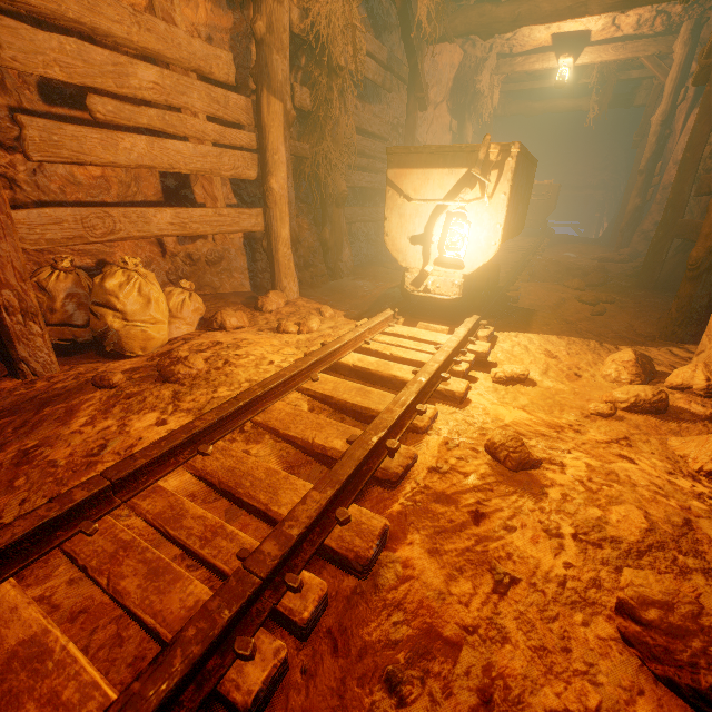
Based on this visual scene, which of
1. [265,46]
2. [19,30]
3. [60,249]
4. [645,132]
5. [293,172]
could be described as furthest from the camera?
[645,132]

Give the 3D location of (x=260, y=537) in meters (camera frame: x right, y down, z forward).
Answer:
(-0.34, 0.65, 1.28)

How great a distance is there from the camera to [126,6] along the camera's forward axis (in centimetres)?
253

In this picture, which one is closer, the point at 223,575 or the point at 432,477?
the point at 223,575

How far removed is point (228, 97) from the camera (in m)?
3.39

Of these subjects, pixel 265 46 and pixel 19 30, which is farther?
pixel 265 46

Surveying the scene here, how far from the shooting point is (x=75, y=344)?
2879 mm

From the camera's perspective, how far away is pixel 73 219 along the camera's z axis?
8.32 feet

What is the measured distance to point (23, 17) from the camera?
2.28m

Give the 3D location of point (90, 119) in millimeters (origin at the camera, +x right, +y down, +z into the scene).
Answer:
(-2073, -1847, 2781)

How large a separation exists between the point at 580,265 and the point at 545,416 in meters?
6.15

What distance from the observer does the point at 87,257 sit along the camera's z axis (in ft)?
10.3

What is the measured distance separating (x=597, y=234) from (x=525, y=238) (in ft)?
33.1

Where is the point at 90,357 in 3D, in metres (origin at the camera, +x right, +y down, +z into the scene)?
(-2.04, 0.01, 2.73)

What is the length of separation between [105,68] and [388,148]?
6.89 ft

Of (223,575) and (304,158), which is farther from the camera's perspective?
(304,158)

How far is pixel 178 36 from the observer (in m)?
2.87

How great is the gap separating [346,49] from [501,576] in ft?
17.6

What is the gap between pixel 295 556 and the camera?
1122 mm

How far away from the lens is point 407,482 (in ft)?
5.04

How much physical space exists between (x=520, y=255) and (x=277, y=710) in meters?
7.82

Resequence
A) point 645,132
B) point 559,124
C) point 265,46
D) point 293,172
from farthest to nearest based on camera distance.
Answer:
1. point 559,124
2. point 645,132
3. point 293,172
4. point 265,46

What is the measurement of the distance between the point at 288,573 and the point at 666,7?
10.6 meters
